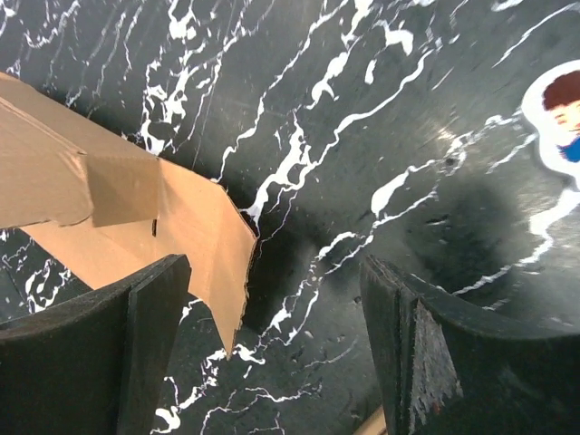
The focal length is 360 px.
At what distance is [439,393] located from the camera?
0.259 ft

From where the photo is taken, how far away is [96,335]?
0.080 metres

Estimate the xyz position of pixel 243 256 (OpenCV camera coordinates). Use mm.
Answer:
(-24, 19, 184)

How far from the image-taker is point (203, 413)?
10.21 inches

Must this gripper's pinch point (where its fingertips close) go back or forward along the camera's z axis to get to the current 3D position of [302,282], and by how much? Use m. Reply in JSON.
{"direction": "forward", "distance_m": 0.065}

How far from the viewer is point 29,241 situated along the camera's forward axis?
34.9 centimetres

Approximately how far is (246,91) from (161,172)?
72 mm

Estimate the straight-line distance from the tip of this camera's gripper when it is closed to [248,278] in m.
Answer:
0.087

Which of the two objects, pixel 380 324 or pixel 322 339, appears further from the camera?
pixel 322 339

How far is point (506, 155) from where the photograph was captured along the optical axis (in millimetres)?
161

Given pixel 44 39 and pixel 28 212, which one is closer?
pixel 28 212

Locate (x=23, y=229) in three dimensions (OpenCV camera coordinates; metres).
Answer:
(-0.260, 0.009, 0.342)

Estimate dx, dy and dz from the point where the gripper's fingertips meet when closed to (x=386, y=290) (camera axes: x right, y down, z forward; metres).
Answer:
(0.039, 0.006, -0.033)

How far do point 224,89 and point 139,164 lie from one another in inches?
2.86

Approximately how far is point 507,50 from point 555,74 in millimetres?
27

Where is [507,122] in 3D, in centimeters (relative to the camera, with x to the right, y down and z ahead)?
(9.8, -4.4, 16.0)

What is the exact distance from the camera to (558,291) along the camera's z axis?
0.156 m

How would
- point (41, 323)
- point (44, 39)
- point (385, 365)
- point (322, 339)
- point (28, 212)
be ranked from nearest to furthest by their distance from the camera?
1. point (41, 323)
2. point (385, 365)
3. point (28, 212)
4. point (322, 339)
5. point (44, 39)

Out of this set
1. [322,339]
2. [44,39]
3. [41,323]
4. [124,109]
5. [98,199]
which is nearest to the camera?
[41,323]

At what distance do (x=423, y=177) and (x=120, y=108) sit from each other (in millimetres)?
230

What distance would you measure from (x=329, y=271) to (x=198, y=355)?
124mm

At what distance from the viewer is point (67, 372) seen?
0.227 feet

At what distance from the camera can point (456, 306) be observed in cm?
8.6

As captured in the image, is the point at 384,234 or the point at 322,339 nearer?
the point at 384,234

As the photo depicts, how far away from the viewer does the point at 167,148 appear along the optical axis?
255 mm

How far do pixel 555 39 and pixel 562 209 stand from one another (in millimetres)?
73

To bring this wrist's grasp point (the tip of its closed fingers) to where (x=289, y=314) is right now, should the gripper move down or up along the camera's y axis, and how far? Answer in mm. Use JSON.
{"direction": "down", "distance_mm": 41}
